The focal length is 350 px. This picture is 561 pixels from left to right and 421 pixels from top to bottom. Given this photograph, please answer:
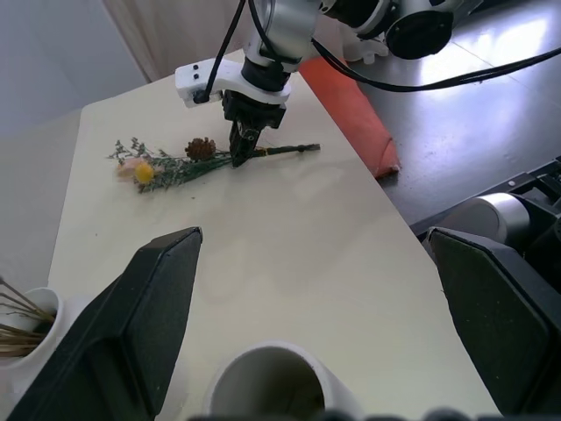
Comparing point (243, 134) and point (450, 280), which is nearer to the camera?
point (450, 280)

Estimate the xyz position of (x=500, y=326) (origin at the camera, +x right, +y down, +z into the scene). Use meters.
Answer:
(0.046, 0.024, 0.071)

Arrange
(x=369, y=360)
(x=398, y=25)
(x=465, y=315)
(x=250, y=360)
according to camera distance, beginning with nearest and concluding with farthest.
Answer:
(x=465, y=315)
(x=250, y=360)
(x=369, y=360)
(x=398, y=25)

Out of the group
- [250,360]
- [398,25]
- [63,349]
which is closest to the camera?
[63,349]

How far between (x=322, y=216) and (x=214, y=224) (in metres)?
0.122

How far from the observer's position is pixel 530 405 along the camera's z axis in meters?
0.065

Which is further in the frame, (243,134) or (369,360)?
(243,134)

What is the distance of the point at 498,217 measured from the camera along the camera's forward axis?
39.5cm

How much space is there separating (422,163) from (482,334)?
1.341 metres

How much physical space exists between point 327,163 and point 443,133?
116.6 centimetres

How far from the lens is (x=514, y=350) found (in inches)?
2.67

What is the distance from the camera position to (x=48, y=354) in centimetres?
19.1

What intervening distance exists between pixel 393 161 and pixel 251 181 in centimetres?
101.5

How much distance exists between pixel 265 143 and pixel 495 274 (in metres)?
0.407

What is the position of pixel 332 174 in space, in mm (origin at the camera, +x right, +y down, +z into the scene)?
(59, -44, 396)

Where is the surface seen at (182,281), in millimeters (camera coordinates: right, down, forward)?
(-24, 17, 86)

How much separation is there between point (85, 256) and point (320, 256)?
0.282 m

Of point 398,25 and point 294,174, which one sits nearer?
point 398,25

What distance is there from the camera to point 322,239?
0.345 meters

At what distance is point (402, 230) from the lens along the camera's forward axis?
1.080ft

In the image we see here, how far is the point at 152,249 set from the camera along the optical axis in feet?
0.262

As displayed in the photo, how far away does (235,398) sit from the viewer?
0.169m

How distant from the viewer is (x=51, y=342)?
0.189 meters
